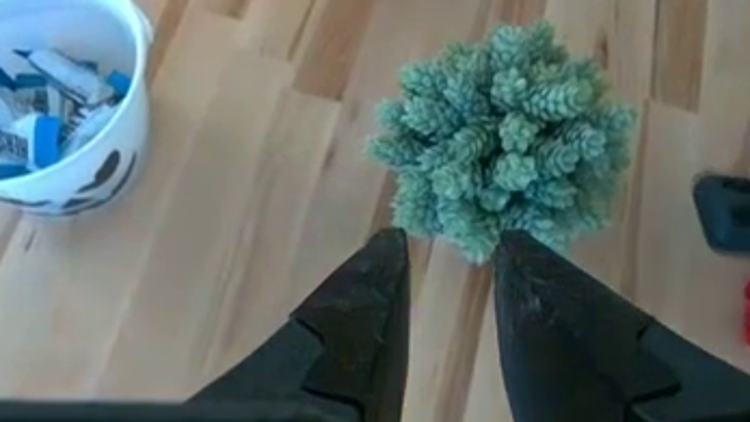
<question>At what distance from the camera does the white bucket near (1,74) appear? Use cm.</question>
<answer>45.1 cm</answer>
<question>Gripper needs to go left or right to reach the white bucket near (1,74)?</question>
<answer>left</answer>
